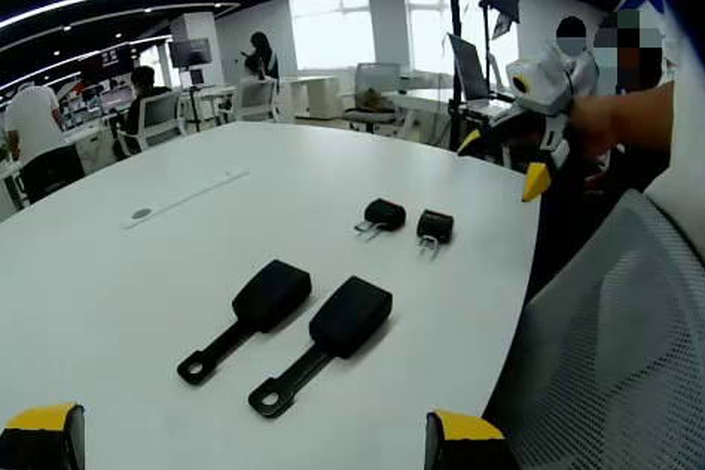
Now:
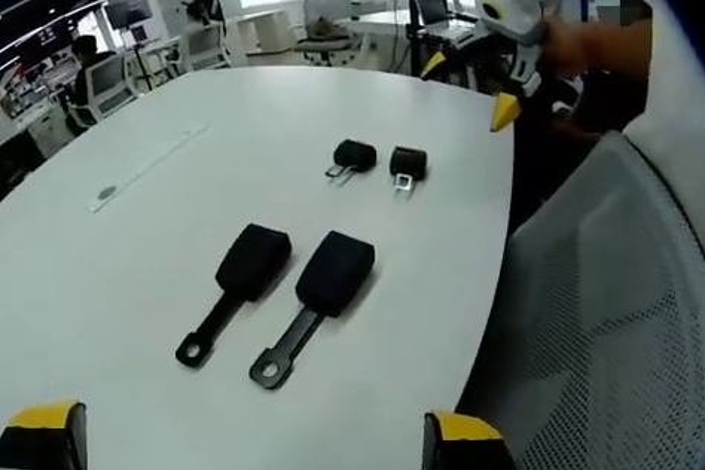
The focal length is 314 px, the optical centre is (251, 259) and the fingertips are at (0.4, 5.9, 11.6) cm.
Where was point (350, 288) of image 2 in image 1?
[363, 334]
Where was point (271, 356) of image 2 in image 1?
[274, 385]
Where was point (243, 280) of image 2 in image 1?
[258, 311]
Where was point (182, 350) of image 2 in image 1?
[184, 366]
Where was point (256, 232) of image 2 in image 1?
[279, 268]
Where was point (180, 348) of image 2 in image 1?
[183, 364]
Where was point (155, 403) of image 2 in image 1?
[146, 414]
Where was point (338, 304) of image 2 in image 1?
[349, 347]
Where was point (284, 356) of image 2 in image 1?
[288, 387]
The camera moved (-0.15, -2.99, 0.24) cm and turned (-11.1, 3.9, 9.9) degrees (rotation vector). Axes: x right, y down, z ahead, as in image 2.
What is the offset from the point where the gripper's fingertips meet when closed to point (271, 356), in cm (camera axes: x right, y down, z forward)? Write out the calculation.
Same point in image 1: (274, 385)
Lens distortion: too large to triangulate
Depth ≈ 25.4 cm
Right of the camera ≈ 1.7 cm
Down from the camera ≈ 8.1 cm
Offset = (right, down, depth) - fingertips = (1.7, 8.1, 25.4) - (0.4, 5.9, 11.6) = (1.3, 2.2, 13.8) cm
Between the fingers? no
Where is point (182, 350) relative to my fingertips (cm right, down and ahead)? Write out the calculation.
Same point in image 1: (184, 366)
Lens distortion: small
Without the rotation = (184, 366) rotated by (11.1, -3.9, -9.9) degrees = (179, 314)
Shift in y = 314 - 350 = -36 px
Pixels from centre = 314 - 259 = 55 px
Depth = (focal length × move down - pixels from centre × move ahead) / shift = (314 × (-2.99) - 55 × 0.24) / (-36) = (-938.86 - 13.2) / (-36) = -952.06 / (-36) = 26.4 cm
Right of the camera ≈ -6.1 cm
Down from the camera ≈ 8.0 cm
Offset = (right, down, depth) - fingertips = (-6.1, 8.0, 26.4) - (0.4, 5.9, 11.6) = (-6.5, 2.1, 14.8) cm
Between the fingers? no
